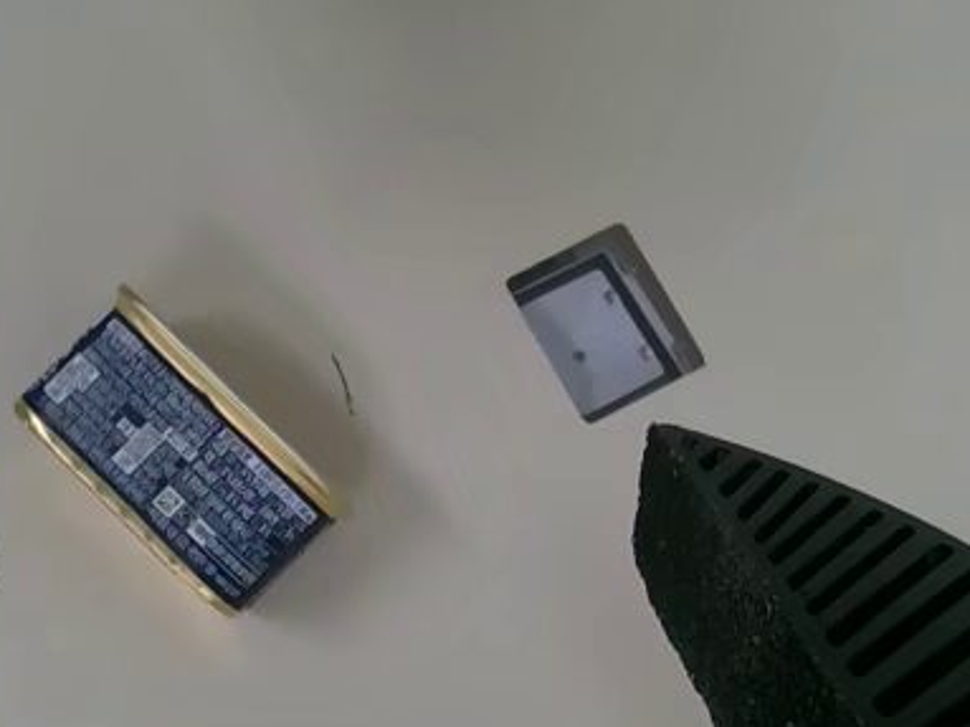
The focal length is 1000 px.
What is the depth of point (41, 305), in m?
0.353
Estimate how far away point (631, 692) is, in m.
0.339
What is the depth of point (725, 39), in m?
0.385
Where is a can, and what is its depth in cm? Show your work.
Position in the image: (173, 464)
Edges: (70, 350), (287, 563)
Apparent size = sqrt((287 - 70)^2 + (563 - 350)^2) = 304 px
Real size ≈ 9.1 cm
Depth = focal length * real size / apparent size = 1000 * 9.1 / 304 = 29.9 cm
